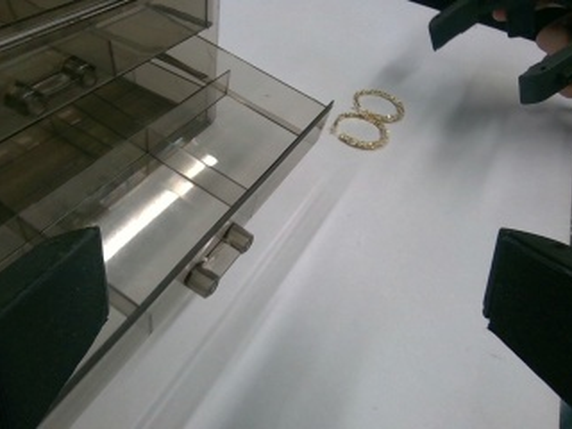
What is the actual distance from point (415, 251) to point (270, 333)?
10.6 centimetres

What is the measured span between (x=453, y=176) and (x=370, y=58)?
0.163 m

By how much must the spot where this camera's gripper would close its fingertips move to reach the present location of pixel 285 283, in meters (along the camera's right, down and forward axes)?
(-0.003, 0.029, 0.095)

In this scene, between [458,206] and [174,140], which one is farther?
[458,206]

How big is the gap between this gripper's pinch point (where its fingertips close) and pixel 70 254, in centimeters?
6.2

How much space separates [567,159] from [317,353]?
0.930ft

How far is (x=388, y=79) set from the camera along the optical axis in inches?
14.43

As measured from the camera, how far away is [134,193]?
22.8cm

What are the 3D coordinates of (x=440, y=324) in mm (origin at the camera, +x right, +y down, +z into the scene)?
(81, 58, 210)

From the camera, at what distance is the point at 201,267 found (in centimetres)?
14.9

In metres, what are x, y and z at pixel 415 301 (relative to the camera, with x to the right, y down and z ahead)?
(0.071, 0.048, 0.217)

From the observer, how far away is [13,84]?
0.132 m

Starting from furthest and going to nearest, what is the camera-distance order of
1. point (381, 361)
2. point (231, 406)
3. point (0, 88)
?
point (381, 361) > point (231, 406) > point (0, 88)

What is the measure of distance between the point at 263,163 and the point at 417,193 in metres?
0.108

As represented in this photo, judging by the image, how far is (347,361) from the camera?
188 mm

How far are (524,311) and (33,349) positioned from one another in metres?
0.086

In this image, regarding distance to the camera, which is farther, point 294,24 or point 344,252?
point 294,24

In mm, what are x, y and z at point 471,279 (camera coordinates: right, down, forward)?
(108, 38, 233)

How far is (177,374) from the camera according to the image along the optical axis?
16.9cm

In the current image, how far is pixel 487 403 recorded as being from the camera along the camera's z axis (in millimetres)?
188

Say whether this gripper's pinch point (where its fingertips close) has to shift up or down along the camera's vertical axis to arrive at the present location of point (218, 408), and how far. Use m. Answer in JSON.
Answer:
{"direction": "down", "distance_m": 0.075}

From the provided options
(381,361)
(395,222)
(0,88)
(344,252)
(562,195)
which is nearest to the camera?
(0,88)

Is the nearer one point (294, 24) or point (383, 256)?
point (383, 256)

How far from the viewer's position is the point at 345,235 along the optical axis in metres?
0.238

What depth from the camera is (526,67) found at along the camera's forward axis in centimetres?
43.3

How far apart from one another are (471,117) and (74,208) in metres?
0.324

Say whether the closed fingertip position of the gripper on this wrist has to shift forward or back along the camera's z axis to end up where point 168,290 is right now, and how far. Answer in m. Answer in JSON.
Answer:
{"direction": "forward", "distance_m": 0.023}
